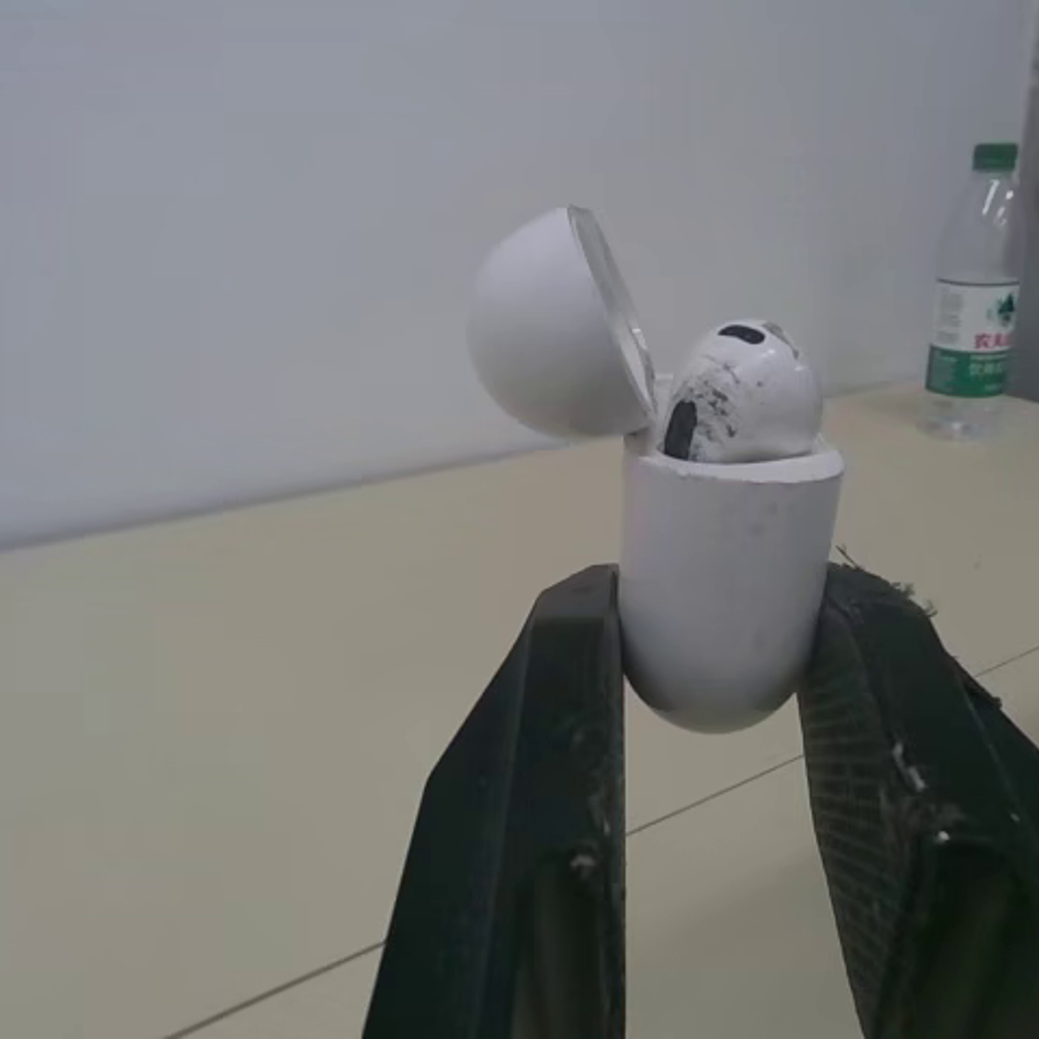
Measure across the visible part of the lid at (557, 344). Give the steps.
Actual size ≈ 1.9 cm
Edges: (519, 231), (588, 436)
Size in pixels = √((588 - 519)² + (436 - 231)²) = 216 px
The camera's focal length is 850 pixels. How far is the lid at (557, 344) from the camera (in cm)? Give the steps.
Depth = focal length × actual size / size in pixels = 850 × 1.9 / 216 = 7.5 cm
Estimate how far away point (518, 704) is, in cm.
7.0
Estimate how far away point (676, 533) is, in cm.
7.7
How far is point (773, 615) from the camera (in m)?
0.079
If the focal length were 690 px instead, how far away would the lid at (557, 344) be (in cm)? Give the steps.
Depth = focal length × actual size / size in pixels = 690 × 1.9 / 216 = 6.1 cm
